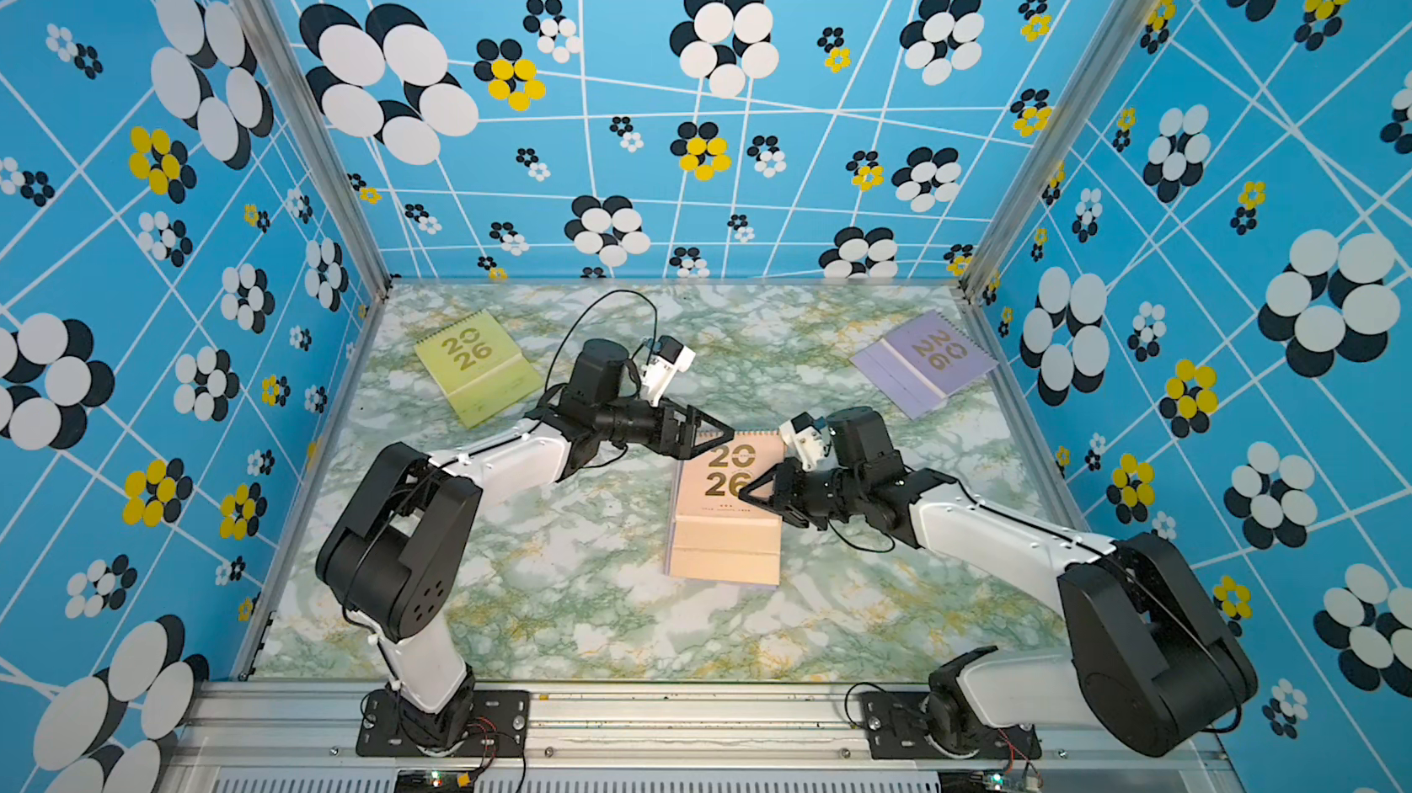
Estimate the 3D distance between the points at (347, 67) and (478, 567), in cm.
76.1
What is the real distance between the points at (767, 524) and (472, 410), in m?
0.519
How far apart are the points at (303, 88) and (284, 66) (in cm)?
4.5
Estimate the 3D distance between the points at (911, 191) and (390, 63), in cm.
88.9
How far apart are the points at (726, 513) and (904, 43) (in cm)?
72.7
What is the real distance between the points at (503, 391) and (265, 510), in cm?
38.6
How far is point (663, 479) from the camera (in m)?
0.960
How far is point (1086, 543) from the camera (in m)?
0.489
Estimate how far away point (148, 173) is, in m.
0.690
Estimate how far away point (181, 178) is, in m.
0.738
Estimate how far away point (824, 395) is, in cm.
106.2
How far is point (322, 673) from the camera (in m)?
0.796
